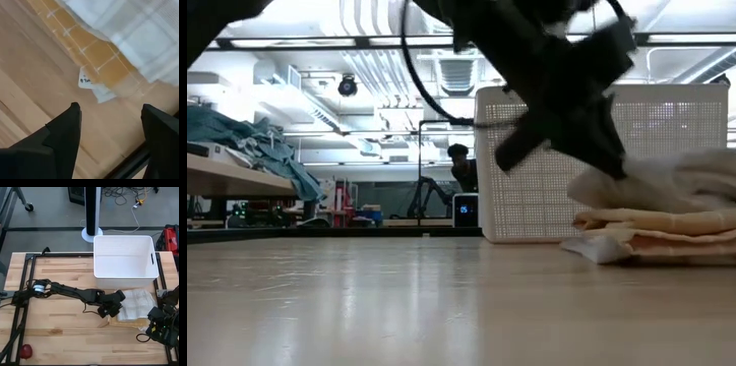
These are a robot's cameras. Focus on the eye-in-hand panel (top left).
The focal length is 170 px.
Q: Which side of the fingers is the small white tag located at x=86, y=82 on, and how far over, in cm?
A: left by 3.3cm
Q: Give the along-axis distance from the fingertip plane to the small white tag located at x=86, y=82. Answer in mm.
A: 146mm
